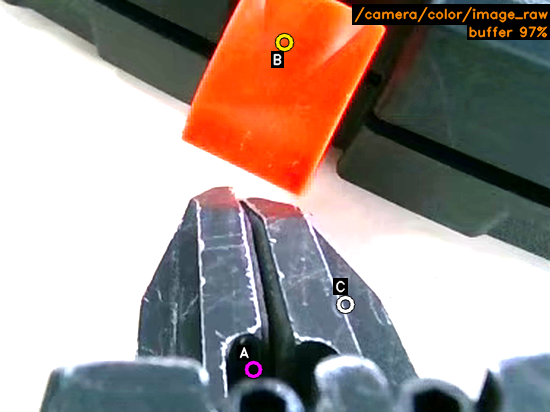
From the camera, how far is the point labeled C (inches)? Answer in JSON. {"value_in": 2.7}
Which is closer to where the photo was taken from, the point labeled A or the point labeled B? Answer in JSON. {"value": "point labeled A"}
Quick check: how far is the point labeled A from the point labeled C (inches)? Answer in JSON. {"value_in": 0.5}
